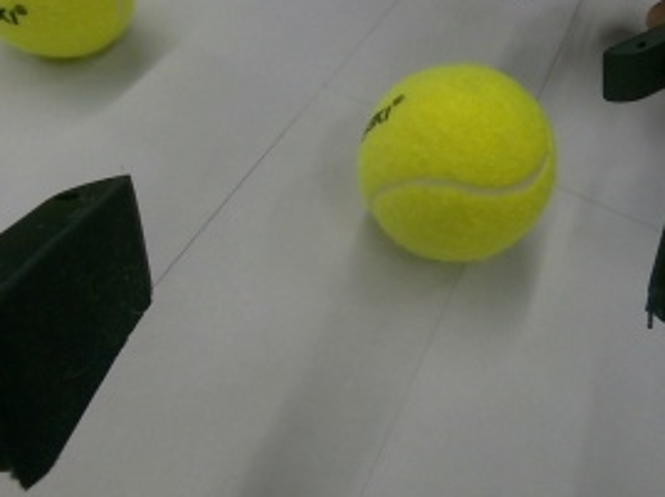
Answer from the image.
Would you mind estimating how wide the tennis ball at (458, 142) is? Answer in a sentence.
The physical width of the tennis ball at (458, 142) comes out to 6.2 centimeters.
